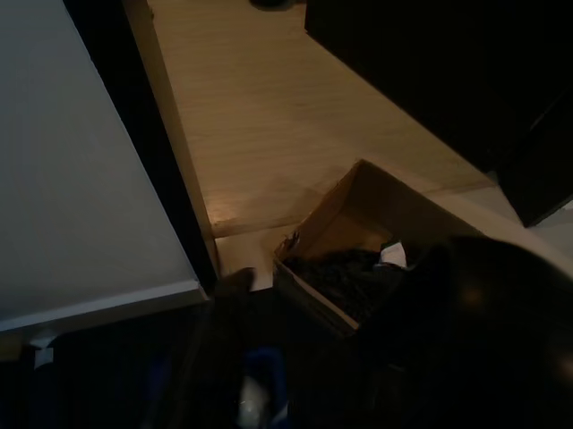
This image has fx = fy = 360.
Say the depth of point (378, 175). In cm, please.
About 70.8 cm from the camera.
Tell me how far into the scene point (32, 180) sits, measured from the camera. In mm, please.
Around 349 mm.
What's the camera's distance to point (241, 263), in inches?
30.1 in.
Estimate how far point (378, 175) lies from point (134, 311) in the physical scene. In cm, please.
They're about 51.9 cm apart.
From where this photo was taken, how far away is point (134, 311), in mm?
Depth: 660 mm.
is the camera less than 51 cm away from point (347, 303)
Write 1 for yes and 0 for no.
0
